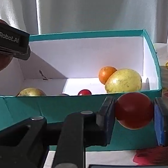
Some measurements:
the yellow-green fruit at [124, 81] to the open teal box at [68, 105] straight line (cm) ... 14.4
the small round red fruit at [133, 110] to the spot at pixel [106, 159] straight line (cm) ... 21.5
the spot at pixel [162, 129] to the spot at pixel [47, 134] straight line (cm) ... 5.0
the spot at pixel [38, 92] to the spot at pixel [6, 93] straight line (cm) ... 10.4
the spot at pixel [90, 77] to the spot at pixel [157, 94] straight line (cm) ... 24.9
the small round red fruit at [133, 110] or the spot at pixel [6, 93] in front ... small round red fruit at [133, 110]
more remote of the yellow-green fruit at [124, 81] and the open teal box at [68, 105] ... yellow-green fruit
